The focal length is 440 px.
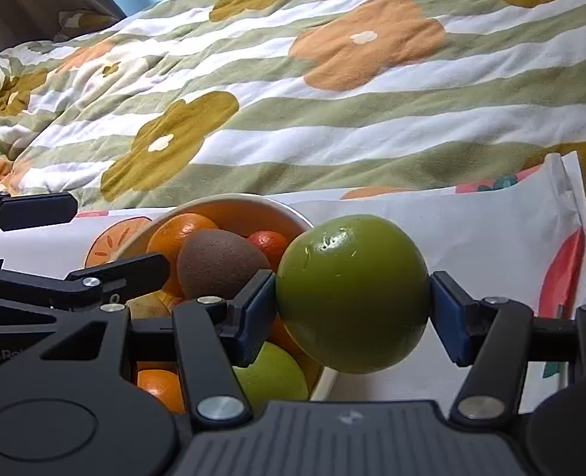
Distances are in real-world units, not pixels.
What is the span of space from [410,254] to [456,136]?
45.2cm

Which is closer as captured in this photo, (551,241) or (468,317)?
(468,317)

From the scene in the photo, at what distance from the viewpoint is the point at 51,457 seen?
0.155 feet

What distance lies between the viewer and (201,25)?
1.05 metres

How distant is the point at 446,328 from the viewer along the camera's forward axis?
0.11 meters

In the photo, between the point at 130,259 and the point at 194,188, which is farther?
the point at 194,188

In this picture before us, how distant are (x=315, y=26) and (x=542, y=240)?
734 millimetres

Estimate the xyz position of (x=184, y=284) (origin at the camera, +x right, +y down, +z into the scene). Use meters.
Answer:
(-0.059, 0.026, 0.234)

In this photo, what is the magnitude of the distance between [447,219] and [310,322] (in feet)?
0.58

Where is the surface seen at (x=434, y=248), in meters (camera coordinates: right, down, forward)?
(0.087, 0.007, 0.267)

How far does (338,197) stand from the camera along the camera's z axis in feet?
1.15

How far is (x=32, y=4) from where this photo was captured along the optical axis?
147.1 centimetres

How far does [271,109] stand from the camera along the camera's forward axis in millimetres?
701

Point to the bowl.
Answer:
(301,224)

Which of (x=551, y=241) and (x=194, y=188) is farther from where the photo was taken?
(x=194, y=188)

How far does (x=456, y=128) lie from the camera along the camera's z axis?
53.6 cm

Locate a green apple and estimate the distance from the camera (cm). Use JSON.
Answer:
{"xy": [352, 291], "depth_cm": 12.2}

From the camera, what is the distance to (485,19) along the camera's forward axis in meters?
0.64

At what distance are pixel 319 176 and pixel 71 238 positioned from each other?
1.102ft
